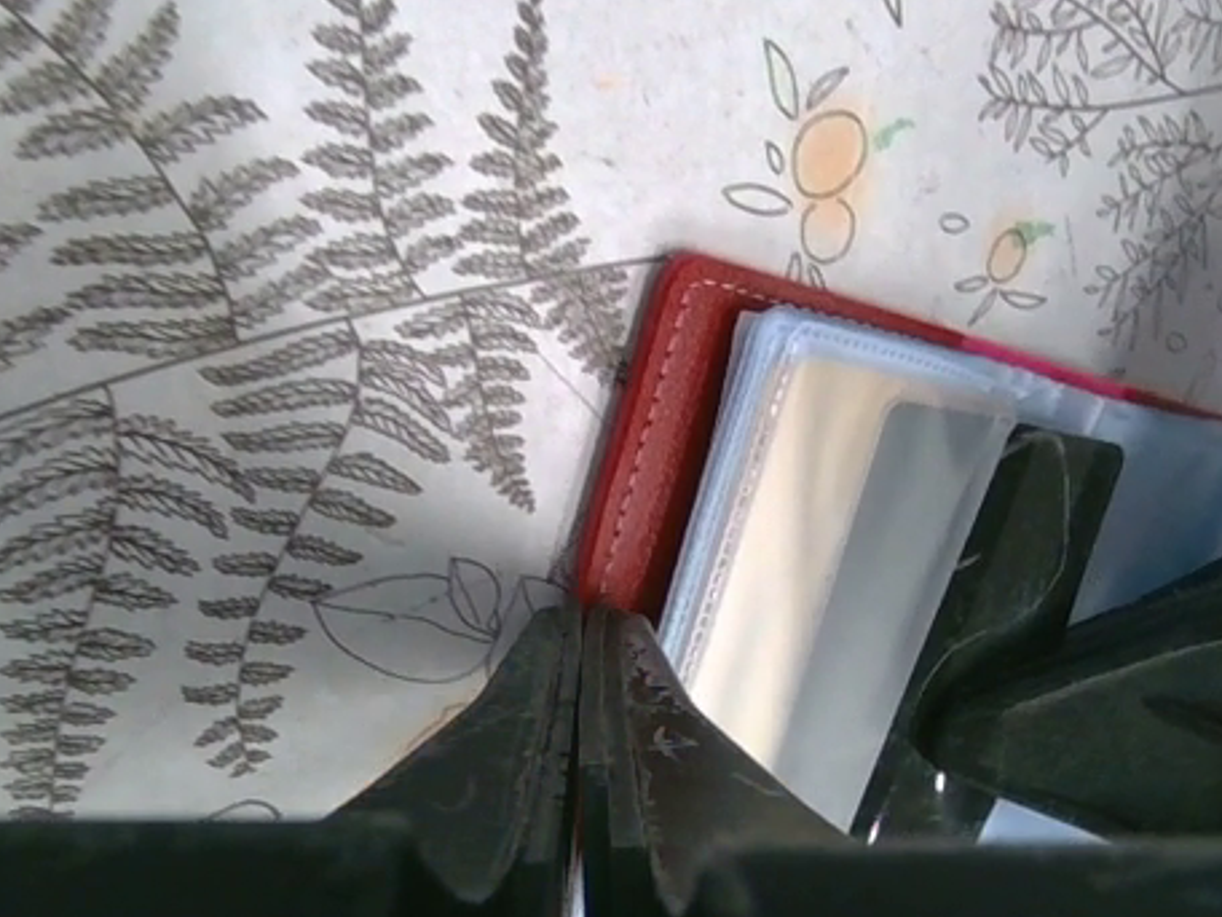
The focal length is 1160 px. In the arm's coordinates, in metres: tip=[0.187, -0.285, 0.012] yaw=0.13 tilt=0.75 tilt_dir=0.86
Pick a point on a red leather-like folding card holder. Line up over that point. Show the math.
Red leather-like folding card holder: pixel (644, 441)
Where the gripper would land: (570, 623)
Offset right in the image: about 0.009 m
Offset up in the image: about 0.024 m
Image right, in the arm's axes = (cos(yaw), sin(yaw)) = (cos(0.13), sin(0.13)) = (0.992, 0.130)
Image up, in the arm's axes = (-sin(yaw), cos(yaw)) = (-0.130, 0.992)
Move = offset right * image right + offset up * image up = 0.009 * (0.992, 0.130) + 0.024 * (-0.130, 0.992) = (0.006, 0.025) m
New position = tip + move = (0.187, -0.285) + (0.006, 0.025) = (0.193, -0.260) m
Length of the move = sqrt(0.006^2 + 0.025^2) = 0.026 m
Lined up before the move (within 0.02 m)? 0.026 >= 0.02, so no
